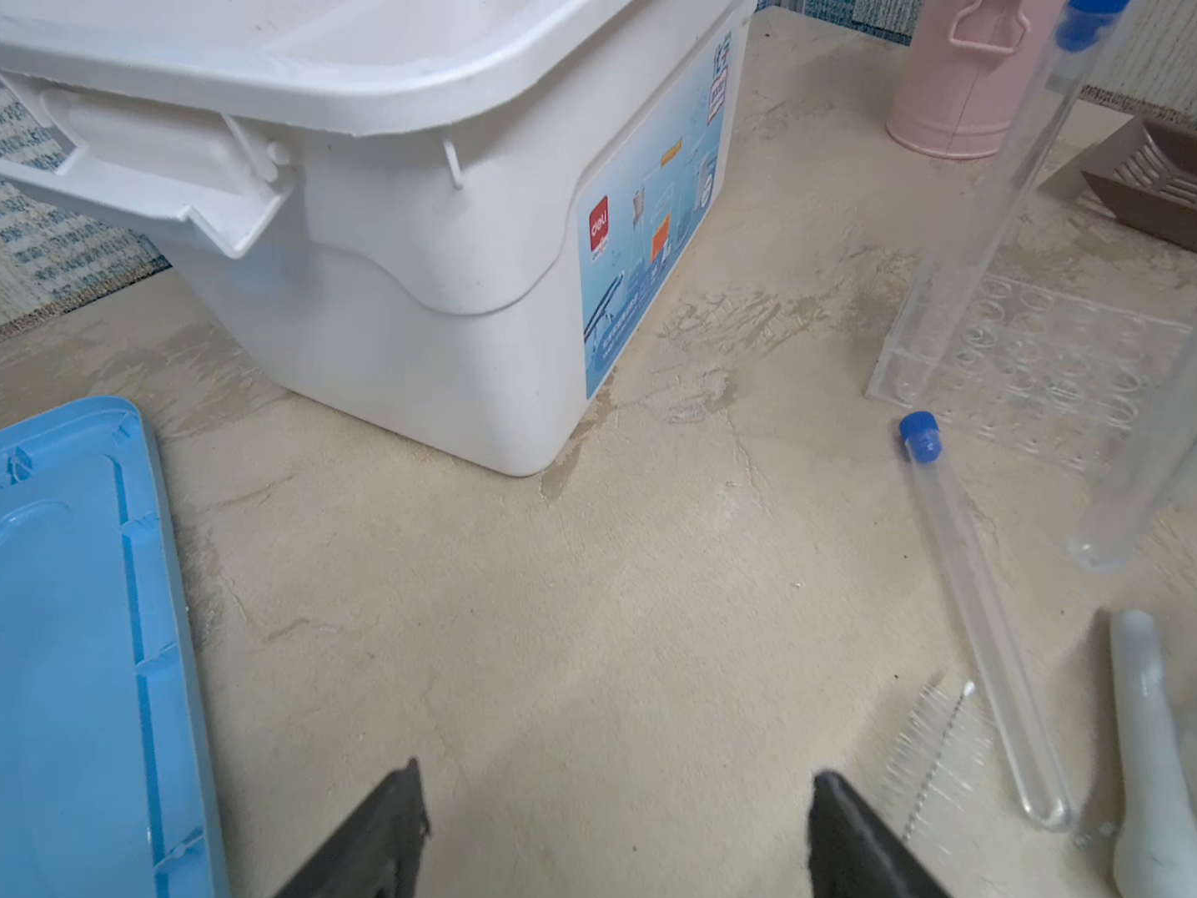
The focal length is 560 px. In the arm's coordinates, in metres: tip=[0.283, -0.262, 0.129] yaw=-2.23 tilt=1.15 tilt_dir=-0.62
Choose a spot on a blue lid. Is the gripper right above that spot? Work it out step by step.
Blue lid: at (31, 808)
Spot straight below the gripper: (637, 884)
Gap right in the picture ≈ -0.216 m
Gap up in the picture ≈ 0.024 m
Picture right, in the arm's axes = (cos(yaw), sin(yaw)) = (cos(-2.23), sin(-2.23)) = (-0.612, -0.790)
Picture up, in the arm's axes = (-sin(yaw), cos(yaw)) = (0.790, -0.612)
Move = gap right × picture right + gap up × picture up = -0.216 × (-0.612, -0.790) + 0.024 × (0.790, -0.612) = (0.151, 0.156) m
Target = tip + move = (0.283, -0.262) + (0.151, 0.156) = (0.434, -0.106) m
Length of the move = √(0.151² + 0.156²) = 0.217 m
Lined up (within 0.02 m)? 0.217 ≥ 0.02, so no
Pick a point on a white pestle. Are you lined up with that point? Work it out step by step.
White pestle: at (1165, 867)
Spot straight below the gripper: (637, 884)
Gap right in the picture ≈ 0.151 m
Gap up in the picture ≈ -0.001 m
Picture right, in the arm's axes = (cos(yaw), sin(yaw)) = (cos(-2.23), sin(-2.23)) = (-0.612, -0.790)
Picture up, in the arm's axes = (-sin(yaw), cos(yaw)) = (0.790, -0.612)
Move = gap right × picture right + gap up × picture up = 0.151 × (-0.612, -0.790) + (-0.001) × (0.790, -0.612) = (-0.093, -0.119) m
Target = tip + move = (0.283, -0.262) + (-0.093, -0.119) = (0.190, -0.381) m
Length of the move = √((-0.093)² + (-0.119)²) = 0.151 m
Lined up (within 0.02 m)? 0.151 ≥ 0.02, so no
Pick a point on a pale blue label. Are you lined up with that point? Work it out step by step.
Pale blue label: at (648, 196)
Spot straight below the gripper: (637, 884)
Gap right in the picture ≈ 0.018 m
Gap up in the picture ≈ 0.239 m
Picture right, in the arm's axes = (cos(yaw), sin(yaw)) = (cos(-2.23), sin(-2.23)) = (-0.612, -0.790)
Picture up, in the arm's axes = (-sin(yaw), cos(yaw)) = (0.790, -0.612)
Move = gap right × picture right + gap up × picture up = 0.018 × (-0.612, -0.790) + 0.239 × (0.790, -0.612) = (0.178, -0.160) m
Target = tip + move = (0.283, -0.262) + (0.178, -0.160) = (0.461, -0.422) m
Length of the move = √(0.178² + (-0.160)²) = 0.239 m
Lined up (within 0.02 m)? 0.239 ≥ 0.02, so no
